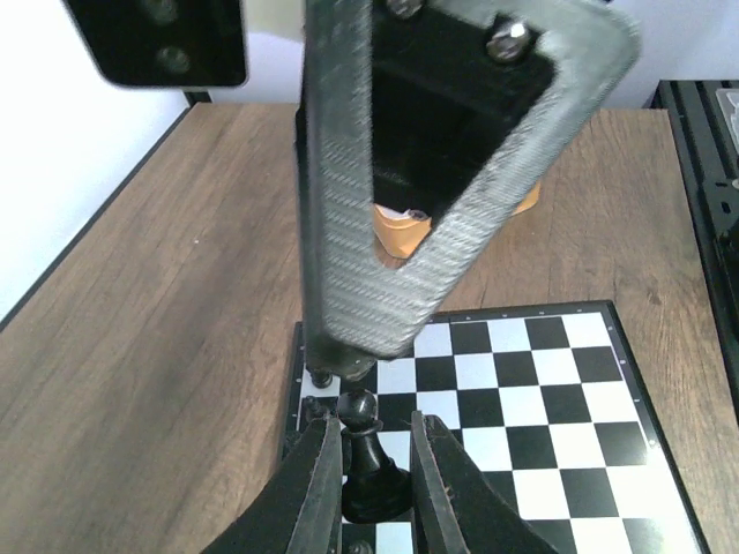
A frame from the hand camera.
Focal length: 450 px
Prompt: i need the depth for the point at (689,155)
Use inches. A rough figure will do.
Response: 20 inches.

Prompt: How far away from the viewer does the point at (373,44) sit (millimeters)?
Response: 93 millimeters.

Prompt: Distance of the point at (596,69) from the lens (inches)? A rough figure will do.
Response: 3 inches.

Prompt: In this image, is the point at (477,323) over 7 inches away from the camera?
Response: Yes.

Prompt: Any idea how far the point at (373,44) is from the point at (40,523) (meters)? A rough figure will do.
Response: 0.45 meters.

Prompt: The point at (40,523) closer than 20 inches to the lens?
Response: Yes.

